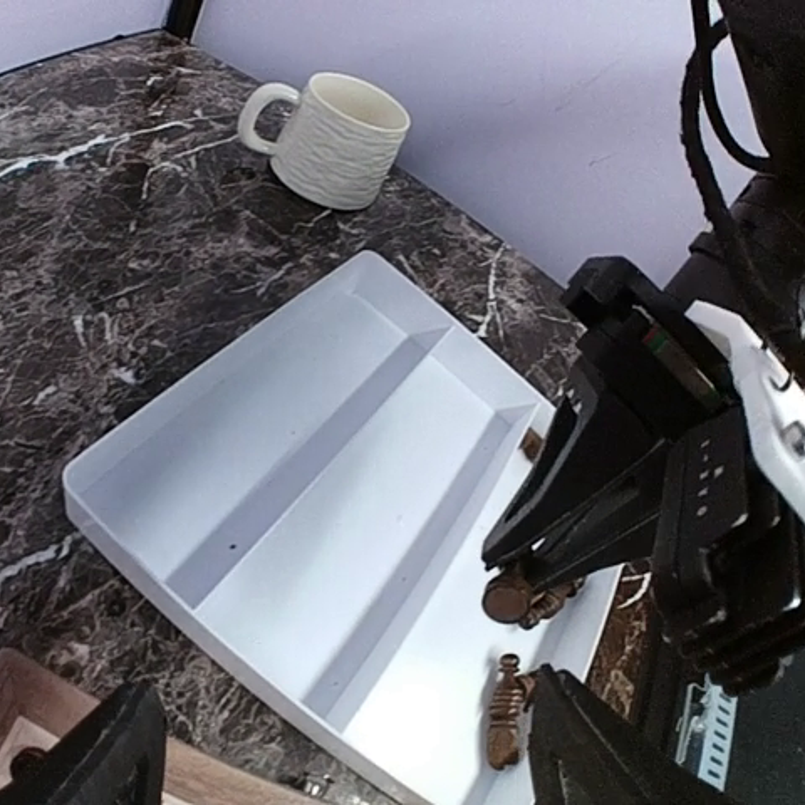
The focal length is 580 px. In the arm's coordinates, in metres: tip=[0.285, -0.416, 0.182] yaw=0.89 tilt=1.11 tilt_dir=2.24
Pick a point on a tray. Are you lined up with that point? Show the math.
Tray: at (302, 502)
Going straight down, the gripper lands at: (190, 744)
Error right in the picture ≈ 0.047 m
Error up in the picture ≈ 0.129 m
Picture right, in the arm's axes = (cos(yaw), sin(yaw)) = (cos(0.89), sin(0.89)) = (0.629, 0.777)
Picture up, in the arm's axes = (-sin(yaw), cos(yaw)) = (-0.777, 0.629)
Move = error right × picture right + error up × picture up = 0.047 × (0.629, 0.777) + 0.129 × (-0.777, 0.629) = (-0.071, 0.118) m
New position = tip + move = (0.285, -0.416) + (-0.071, 0.118) = (0.214, -0.298) m
Distance to move = √((-0.071)² + 0.118²) = 0.138 m
Lined up (within 0.02 m)? 0.138 ≥ 0.02, so no
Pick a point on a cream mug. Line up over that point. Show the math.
Cream mug: at (336, 150)
Going straight down, the gripper lands at: (190, 744)
Error right in the picture ≈ 0.042 m
Error up in the picture ≈ 0.399 m
Picture right, in the arm's axes = (cos(yaw), sin(yaw)) = (cos(0.89), sin(0.89)) = (0.629, 0.777)
Picture up, in the arm's axes = (-sin(yaw), cos(yaw)) = (-0.777, 0.629)
Move = error right × picture right + error up × picture up = 0.042 × (0.629, 0.777) + 0.399 × (-0.777, 0.629) = (-0.284, 0.284) m
New position = tip + move = (0.285, -0.416) + (-0.284, 0.284) = (0.001, -0.132) m
Distance to move = √((-0.284)² + 0.284²) = 0.402 m
Lined up to begin with (within 0.02 m)? 0.402 ≥ 0.02, so no
